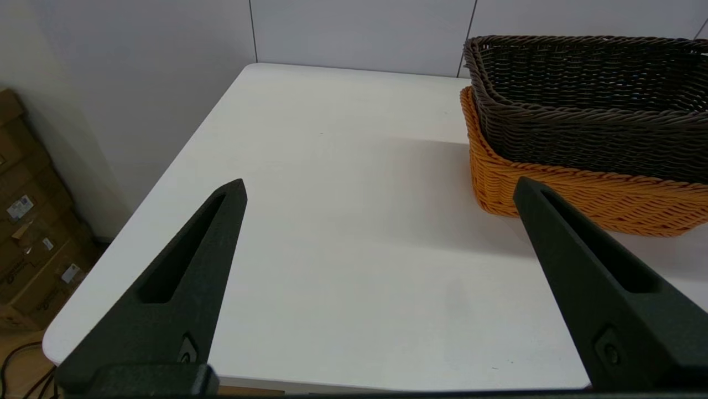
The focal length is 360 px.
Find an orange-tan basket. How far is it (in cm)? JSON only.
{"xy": [643, 205], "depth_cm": 35.0}
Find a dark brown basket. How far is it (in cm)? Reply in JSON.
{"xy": [593, 100], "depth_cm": 45.5}
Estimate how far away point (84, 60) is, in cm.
71.1
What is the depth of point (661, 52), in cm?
42.0
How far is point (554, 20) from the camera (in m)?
0.624
